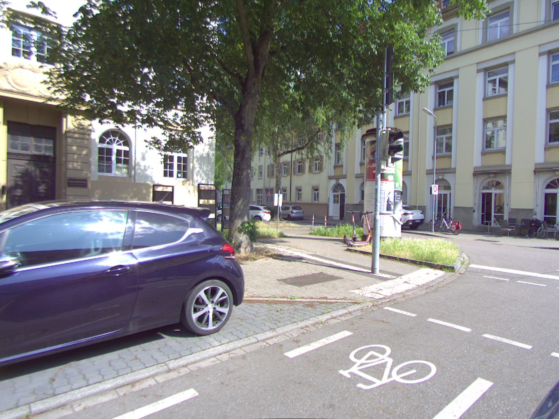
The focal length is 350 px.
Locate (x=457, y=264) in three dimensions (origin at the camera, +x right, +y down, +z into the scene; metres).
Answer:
(4.29, 1.29, 8.19)

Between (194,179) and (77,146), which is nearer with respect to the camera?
(77,146)

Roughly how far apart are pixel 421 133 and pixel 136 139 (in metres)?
20.1

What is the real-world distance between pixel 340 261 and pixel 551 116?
64.0 feet

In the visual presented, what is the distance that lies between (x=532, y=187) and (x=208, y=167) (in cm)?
1974

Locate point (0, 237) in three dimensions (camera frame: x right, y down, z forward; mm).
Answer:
(-2234, 219, 2888)

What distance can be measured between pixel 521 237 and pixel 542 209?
3.12 metres

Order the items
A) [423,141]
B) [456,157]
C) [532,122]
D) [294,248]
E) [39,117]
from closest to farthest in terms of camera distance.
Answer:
1. [294,248]
2. [39,117]
3. [532,122]
4. [456,157]
5. [423,141]

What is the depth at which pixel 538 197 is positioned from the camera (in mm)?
20111

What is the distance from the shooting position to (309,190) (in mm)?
38374

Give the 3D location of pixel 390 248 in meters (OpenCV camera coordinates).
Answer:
(3.35, 1.14, 10.30)

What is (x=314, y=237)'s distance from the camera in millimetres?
15034

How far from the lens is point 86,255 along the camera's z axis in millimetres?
3173

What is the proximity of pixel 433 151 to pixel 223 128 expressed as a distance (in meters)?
18.9

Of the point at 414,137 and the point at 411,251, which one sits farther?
the point at 414,137

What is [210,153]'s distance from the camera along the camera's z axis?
70.2ft

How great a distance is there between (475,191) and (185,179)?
1909 cm

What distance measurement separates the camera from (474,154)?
23.1 meters

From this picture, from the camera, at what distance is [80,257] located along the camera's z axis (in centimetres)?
314

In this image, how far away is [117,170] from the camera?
61.0 feet

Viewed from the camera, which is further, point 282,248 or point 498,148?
point 498,148

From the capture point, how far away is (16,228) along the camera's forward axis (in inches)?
135

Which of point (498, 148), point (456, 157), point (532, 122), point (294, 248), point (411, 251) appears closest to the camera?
point (411, 251)
